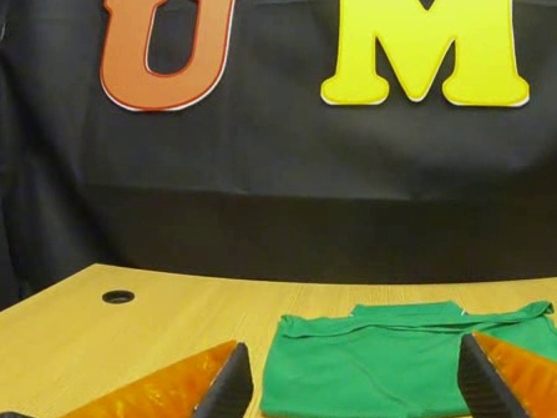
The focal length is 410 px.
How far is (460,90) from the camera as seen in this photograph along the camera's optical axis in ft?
1.756

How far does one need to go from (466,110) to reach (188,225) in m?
0.515

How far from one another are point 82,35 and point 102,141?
0.805ft

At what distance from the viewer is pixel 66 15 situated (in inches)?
24.98

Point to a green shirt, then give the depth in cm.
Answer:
[386,362], 40.7 cm

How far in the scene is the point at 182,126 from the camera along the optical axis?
0.660 m

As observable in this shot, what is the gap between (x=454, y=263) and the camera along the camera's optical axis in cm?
61.5

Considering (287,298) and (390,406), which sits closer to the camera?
(390,406)

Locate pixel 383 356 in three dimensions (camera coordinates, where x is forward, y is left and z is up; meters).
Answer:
(0.422, -0.111, -0.195)

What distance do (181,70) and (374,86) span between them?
334 millimetres

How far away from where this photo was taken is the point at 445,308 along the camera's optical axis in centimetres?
52.7

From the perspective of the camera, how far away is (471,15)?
0.508m

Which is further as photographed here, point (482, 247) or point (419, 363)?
point (482, 247)

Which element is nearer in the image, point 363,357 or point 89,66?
point 363,357

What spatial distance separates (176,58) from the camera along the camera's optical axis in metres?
0.642

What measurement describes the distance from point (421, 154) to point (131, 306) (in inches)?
20.57

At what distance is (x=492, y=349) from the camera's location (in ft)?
0.366

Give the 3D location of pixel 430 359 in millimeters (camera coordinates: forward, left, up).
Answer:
(401, -160, -200)
